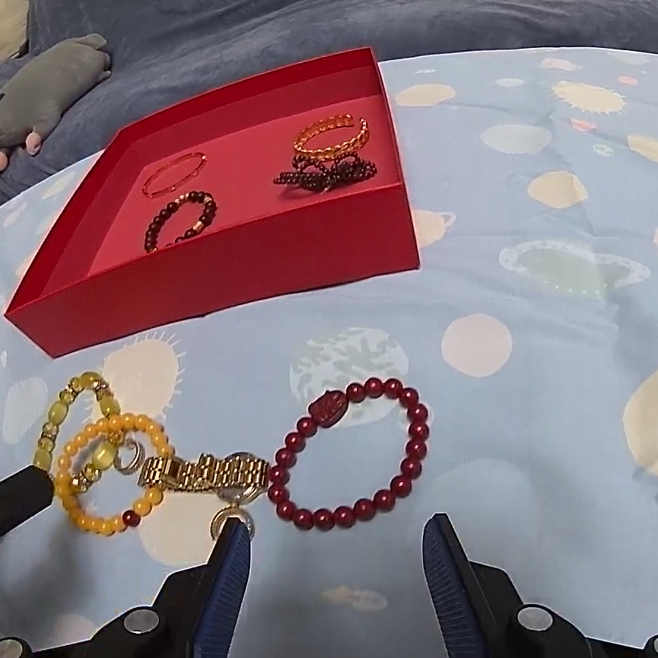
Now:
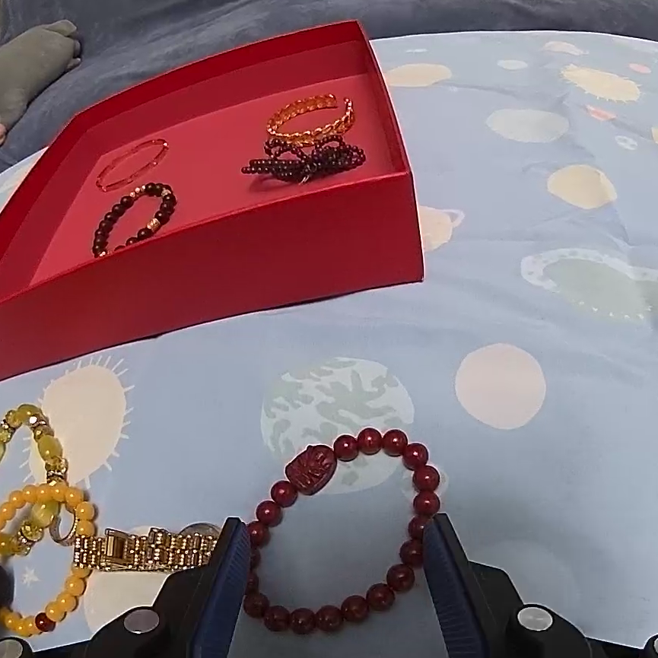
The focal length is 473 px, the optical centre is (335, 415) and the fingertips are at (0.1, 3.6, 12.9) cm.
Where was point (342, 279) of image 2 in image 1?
[355, 268]
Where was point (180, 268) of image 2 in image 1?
[221, 261]
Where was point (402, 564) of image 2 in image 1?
[402, 475]
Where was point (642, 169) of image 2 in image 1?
[613, 172]
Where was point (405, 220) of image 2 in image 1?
[403, 221]
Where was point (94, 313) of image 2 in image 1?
[147, 297]
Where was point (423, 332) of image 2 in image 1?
[418, 307]
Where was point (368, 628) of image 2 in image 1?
[374, 524]
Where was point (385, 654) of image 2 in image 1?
[386, 545]
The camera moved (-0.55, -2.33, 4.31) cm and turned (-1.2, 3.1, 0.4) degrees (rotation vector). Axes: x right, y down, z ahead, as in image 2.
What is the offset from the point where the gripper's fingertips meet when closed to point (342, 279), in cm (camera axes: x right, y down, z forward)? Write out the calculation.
In image 1: (355, 268)
Lens distortion: too large to triangulate
Estimated depth ≈ 17.1 cm
Right of the camera = (x - centre x) · depth / focal length = (342 - 335) · 17.1 / 473 = 0.3 cm
Down from the camera = (y - centre y) · depth / focal length = (279 - 415) · 17.1 / 473 = -4.9 cm
Offset = (right, down, depth) - fingertips = (0.3, -4.9, 17.1) - (0.1, 3.6, 12.9) = (0.2, -8.5, 4.2) cm
Between the fingers? no
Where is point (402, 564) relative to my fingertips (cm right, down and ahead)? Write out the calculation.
In image 1: (402, 475)
Lens distortion: small
With the camera's turn undone = (402, 475) rotated by (1.2, -3.1, -0.4) degrees = (376, 464)
Parallax in y = 464 - 564 = -100 px
Pixels from centre = 464 - 415 = 49 px
Depth = (focal length · move down - pixels from centre · move ahead) / parallax = (473 · (-2.33) - 49 · 4.31) / (-100) = (-1102.09 - 211.19) / (-100) = -1313.28 / (-100) = 13.1 cm
Right of the camera ≈ 1.9 cm
Down from the camera ≈ 4.3 cm
Offset = (right, down, depth) - fingertips = (1.9, 4.3, 13.1) - (0.1, 3.6, 12.9) = (1.8, 0.7, 0.2) cm
Between the fingers? yes
